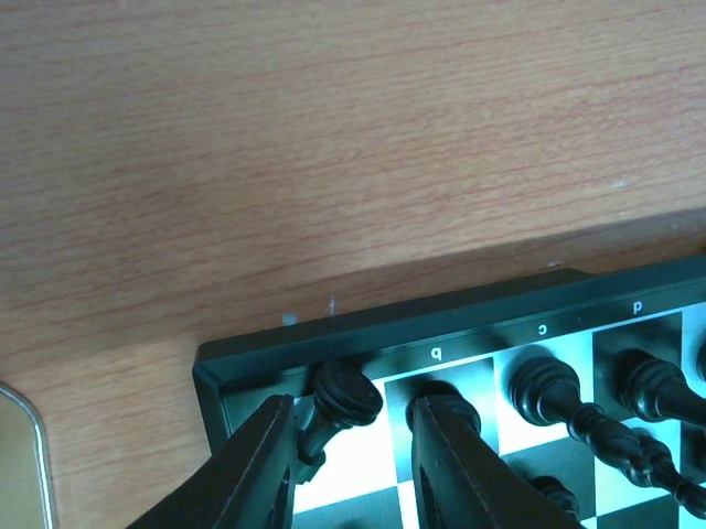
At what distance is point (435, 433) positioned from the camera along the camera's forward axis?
0.08 m

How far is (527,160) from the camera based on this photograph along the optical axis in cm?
12.8

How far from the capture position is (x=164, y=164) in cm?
10.8

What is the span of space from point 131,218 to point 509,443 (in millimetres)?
121

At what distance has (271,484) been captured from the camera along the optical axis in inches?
3.08

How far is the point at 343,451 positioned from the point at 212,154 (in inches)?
3.33

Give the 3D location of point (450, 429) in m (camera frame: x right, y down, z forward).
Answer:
(0.018, 0.028, 0.075)

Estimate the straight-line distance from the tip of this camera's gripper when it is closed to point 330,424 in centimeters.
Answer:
0.7

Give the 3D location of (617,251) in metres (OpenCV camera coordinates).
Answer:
(0.088, -0.005, 0.140)

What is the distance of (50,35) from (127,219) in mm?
44

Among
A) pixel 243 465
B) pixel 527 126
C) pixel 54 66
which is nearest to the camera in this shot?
pixel 243 465

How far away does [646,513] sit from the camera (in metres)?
0.14

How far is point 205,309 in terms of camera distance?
116 millimetres

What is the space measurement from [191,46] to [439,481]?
0.11 metres

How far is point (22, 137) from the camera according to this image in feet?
0.33

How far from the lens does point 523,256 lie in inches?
5.25

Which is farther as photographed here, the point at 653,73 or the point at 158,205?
the point at 653,73

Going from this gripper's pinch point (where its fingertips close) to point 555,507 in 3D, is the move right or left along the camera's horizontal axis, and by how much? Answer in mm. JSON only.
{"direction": "right", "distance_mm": 24}

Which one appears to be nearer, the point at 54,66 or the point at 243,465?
the point at 243,465

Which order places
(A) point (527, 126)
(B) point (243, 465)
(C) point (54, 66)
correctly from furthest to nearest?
1. (A) point (527, 126)
2. (C) point (54, 66)
3. (B) point (243, 465)

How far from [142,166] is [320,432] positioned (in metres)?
0.08

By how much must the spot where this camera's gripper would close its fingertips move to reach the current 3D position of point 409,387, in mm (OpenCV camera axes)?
(15, -2, 20)

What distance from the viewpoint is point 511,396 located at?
121mm

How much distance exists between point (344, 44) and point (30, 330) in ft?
0.36

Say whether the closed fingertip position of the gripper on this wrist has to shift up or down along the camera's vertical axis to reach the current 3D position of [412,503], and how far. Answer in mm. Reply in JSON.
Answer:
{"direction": "down", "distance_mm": 32}

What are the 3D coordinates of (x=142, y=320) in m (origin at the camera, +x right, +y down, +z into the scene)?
(-0.055, 0.014, 0.113)
